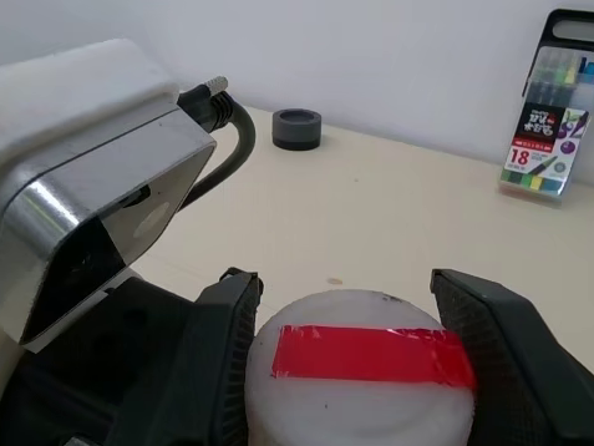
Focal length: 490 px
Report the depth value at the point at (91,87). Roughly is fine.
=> 8 centimeters
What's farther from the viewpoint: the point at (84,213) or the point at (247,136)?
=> the point at (247,136)
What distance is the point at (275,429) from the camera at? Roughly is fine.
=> 7 centimeters
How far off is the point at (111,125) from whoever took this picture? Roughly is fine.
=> 9 centimeters
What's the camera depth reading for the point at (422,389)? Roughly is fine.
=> 7 centimeters
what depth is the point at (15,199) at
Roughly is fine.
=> 7 centimeters
